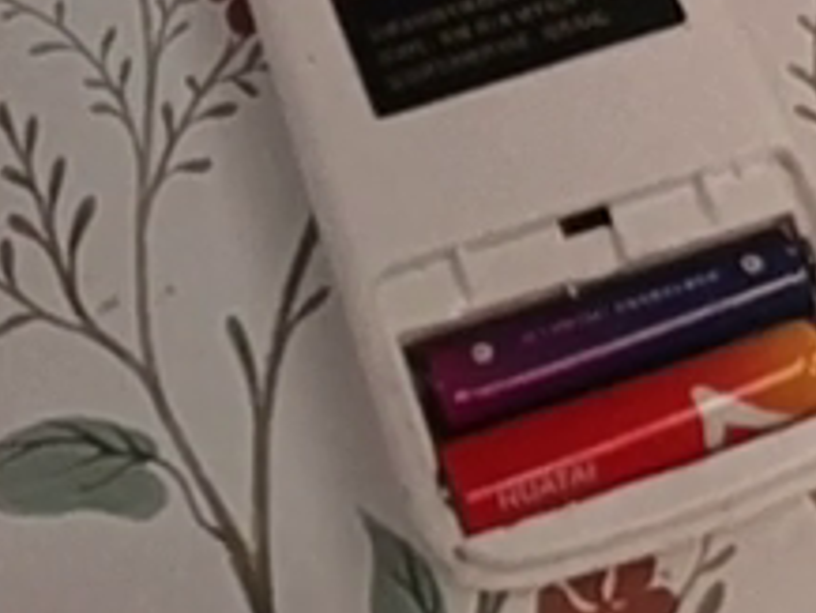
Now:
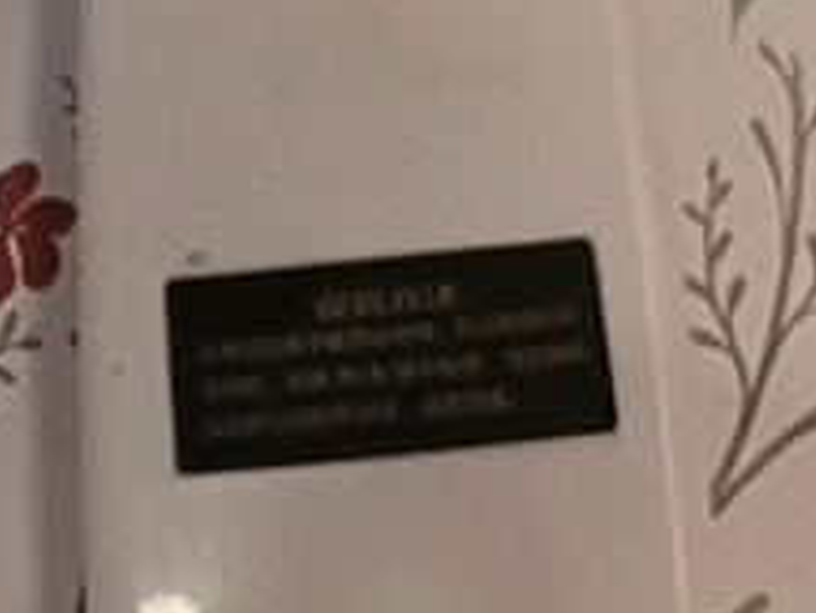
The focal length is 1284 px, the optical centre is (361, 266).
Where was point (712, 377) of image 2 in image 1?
[814, 143]
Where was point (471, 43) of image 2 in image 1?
out of view
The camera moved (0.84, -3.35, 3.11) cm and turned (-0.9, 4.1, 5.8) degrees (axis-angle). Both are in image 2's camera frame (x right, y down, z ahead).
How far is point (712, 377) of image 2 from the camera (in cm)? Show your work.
In image 1: (814, 143)
Lens distortion: too large to triangulate
Depth by eye ≈ 12.4 cm
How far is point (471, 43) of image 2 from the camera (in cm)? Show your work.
In image 1: out of view, so can't triangulate
Depth by eye ≈ 11.7 cm
